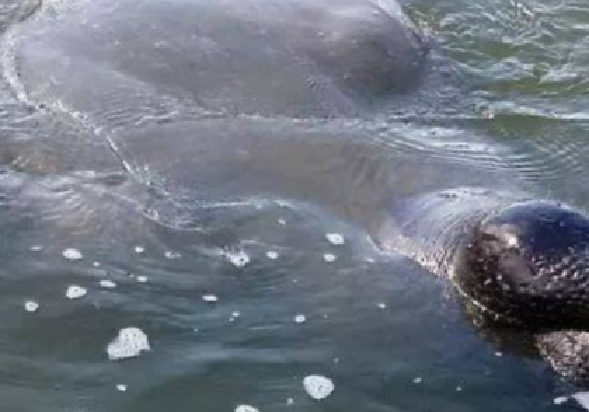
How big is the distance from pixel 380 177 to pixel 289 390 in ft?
3.49

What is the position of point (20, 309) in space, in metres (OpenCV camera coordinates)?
(-0.98, 0.37, 5.52)

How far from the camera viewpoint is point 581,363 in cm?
499

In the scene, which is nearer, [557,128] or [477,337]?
[477,337]

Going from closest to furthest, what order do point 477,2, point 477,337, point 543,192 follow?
point 477,337
point 543,192
point 477,2

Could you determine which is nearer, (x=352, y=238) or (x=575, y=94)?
(x=352, y=238)

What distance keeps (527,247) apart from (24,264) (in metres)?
1.88

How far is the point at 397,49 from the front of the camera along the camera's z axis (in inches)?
267

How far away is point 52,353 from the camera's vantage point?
5346 mm

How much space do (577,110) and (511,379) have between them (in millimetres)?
2310

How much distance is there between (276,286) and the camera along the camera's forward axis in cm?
562

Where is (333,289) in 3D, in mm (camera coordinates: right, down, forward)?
(138, 299, 5547)

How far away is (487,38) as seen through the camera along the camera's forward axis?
766 cm

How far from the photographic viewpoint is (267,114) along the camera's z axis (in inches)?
242

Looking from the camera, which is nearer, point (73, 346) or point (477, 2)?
point (73, 346)

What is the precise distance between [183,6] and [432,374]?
2269mm

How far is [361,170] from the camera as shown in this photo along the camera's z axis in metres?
5.95

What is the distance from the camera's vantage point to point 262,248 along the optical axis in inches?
225

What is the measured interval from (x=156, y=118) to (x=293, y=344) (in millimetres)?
1202

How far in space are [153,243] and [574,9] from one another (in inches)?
130

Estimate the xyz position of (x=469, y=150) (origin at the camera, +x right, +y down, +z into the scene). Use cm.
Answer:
(73, -23, 644)

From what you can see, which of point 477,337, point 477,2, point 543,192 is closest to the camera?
point 477,337

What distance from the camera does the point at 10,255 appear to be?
576 centimetres
